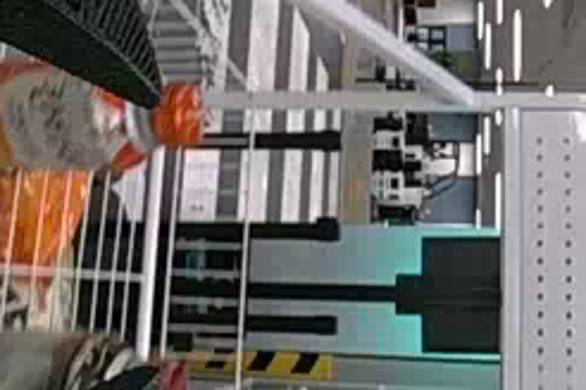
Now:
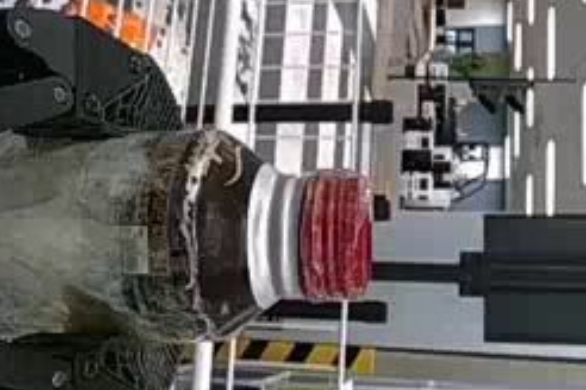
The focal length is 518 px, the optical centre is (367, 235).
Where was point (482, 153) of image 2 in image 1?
[453, 151]
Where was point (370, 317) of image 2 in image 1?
[322, 330]
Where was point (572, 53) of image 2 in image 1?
[536, 55]
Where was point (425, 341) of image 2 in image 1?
[379, 347]
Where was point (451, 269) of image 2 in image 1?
[389, 290]
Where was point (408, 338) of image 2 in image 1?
[360, 348]
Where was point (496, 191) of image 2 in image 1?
[468, 187]
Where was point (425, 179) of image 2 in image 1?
[396, 178]
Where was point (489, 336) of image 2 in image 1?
[427, 347]
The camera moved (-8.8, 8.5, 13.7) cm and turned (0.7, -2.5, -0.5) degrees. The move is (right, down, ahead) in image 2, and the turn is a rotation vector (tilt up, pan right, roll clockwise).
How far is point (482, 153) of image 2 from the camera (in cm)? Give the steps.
In image 1: (453, 151)
Lens distortion: small
Without the rotation = (453, 151) rotated by (-0.7, 2.5, 0.5) degrees = (477, 158)
Parallax in x = 477 - 482 = -5 px, too small to triangulate
Estimated depth: about 975.4 cm
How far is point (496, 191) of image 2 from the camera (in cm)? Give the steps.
In image 1: (468, 187)
Lens distortion: small
Without the rotation = (468, 187) rotated by (-0.7, 2.5, 0.5) degrees = (492, 194)
Parallax in x = 492 - 496 = -4 px, too small to triangulate
Estimated depth: about 966.6 cm
